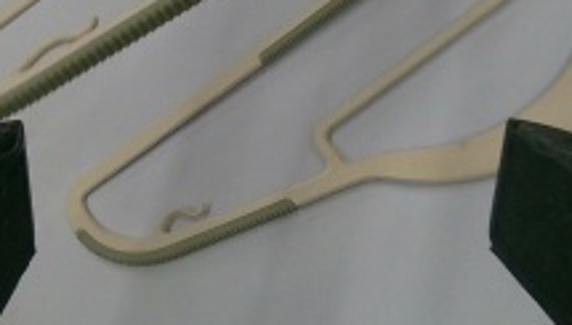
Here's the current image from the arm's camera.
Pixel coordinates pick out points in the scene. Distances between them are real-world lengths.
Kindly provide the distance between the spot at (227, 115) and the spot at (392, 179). 9.0 cm
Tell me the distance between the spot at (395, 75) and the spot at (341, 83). 2.5 cm
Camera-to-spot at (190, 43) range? 32.2 cm
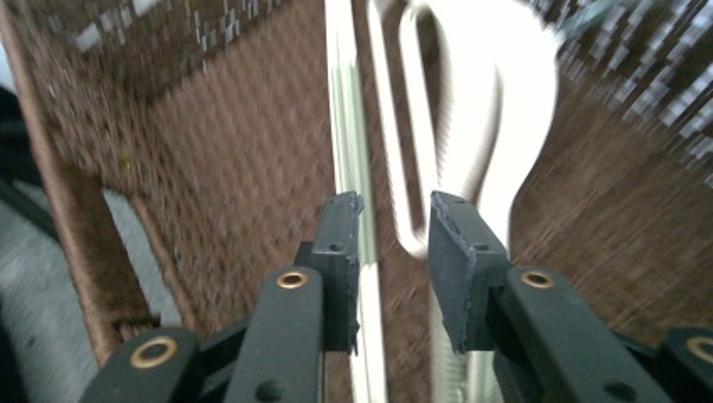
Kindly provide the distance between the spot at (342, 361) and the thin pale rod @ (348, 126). 15.2 cm
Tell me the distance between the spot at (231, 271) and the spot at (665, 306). 24.0 cm
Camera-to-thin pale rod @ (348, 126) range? 25.6 cm
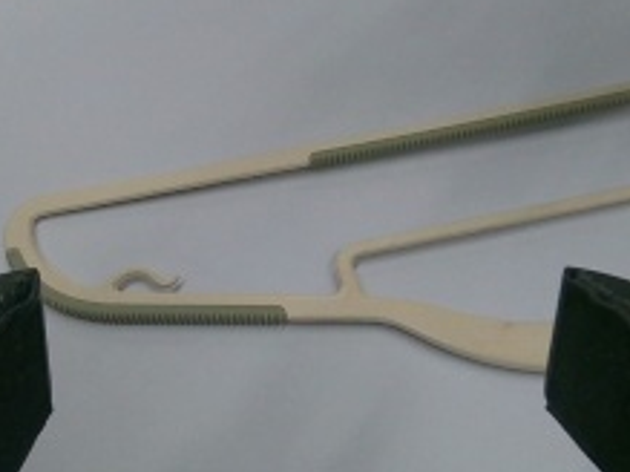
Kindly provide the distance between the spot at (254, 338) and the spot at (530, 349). 9.3 cm
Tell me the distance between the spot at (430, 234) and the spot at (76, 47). 23.0 cm
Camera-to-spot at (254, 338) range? 22.2 cm
